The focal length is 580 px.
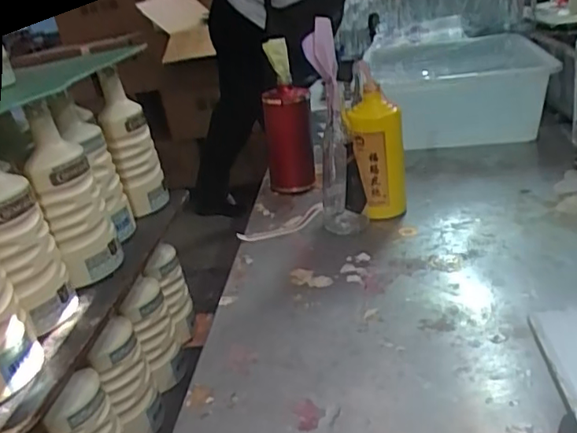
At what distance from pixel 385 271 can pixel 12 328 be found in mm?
427

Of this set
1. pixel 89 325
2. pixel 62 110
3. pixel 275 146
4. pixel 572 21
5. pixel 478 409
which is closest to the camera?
pixel 478 409

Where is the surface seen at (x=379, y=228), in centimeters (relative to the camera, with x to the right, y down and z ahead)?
(13.6, 1.8, 86.7)

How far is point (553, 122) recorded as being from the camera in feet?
4.071

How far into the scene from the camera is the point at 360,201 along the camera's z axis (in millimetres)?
824

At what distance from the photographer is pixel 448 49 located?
49.40 inches

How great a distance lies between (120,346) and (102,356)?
0.033m

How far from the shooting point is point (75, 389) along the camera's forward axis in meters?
0.713

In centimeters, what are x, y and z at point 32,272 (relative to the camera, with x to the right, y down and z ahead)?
(-28.0, 6.1, 63.8)

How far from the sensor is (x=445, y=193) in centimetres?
93.2

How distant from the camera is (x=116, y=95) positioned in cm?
83.9

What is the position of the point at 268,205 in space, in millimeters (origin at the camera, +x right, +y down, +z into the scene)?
(-34, -18, 970)

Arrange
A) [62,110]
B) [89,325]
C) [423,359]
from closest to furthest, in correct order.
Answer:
[423,359], [89,325], [62,110]

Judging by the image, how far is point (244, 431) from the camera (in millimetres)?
516

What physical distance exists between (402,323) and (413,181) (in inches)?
15.27

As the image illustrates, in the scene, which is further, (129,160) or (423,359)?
(129,160)

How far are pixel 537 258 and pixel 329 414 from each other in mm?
369

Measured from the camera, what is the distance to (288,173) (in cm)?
104.7

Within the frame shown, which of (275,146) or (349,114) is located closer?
(349,114)

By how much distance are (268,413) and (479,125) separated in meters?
0.763

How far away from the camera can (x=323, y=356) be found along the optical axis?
0.598 meters

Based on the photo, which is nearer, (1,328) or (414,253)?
(1,328)

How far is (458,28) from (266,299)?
86.6 centimetres
